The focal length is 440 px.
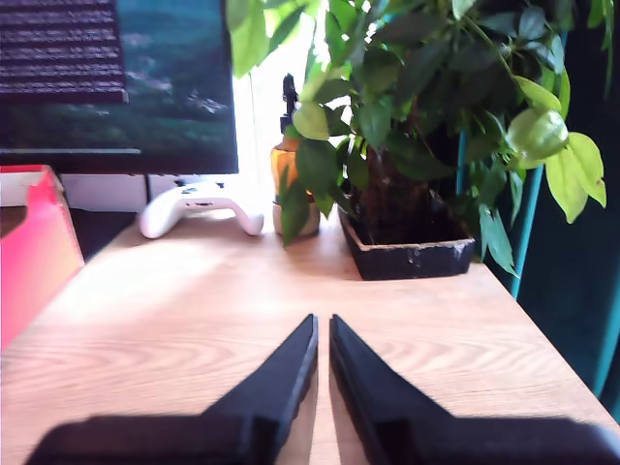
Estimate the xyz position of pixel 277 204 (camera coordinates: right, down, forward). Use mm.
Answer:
(-48, -35, 548)

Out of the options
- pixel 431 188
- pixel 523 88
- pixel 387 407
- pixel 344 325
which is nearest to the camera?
pixel 387 407

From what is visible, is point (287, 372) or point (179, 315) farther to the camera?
point (179, 315)

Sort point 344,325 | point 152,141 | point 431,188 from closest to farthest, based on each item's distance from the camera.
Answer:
1. point 344,325
2. point 152,141
3. point 431,188

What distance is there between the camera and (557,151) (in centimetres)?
33.6

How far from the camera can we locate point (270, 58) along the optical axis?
1.580ft

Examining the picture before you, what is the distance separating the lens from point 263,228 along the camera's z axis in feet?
1.936

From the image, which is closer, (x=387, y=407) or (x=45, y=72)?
(x=387, y=407)

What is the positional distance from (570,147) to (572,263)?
0.316 meters

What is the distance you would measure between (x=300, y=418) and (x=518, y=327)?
13.69 inches

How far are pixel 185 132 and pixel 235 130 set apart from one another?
0.049 meters

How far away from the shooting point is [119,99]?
1.382 feet

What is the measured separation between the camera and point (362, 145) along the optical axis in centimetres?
46.2

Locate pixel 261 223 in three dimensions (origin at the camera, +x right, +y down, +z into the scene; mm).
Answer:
(-71, -12, 569)

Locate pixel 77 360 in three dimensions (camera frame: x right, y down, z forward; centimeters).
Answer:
(-19.2, 10.4, 35.9)

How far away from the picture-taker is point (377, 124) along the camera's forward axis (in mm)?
378

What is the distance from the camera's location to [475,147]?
403 mm

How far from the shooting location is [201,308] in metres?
0.422

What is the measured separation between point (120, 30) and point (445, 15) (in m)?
0.284

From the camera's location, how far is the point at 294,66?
484 mm

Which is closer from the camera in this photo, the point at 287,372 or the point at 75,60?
the point at 287,372

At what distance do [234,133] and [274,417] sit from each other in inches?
15.01

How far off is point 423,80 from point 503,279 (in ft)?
1.016
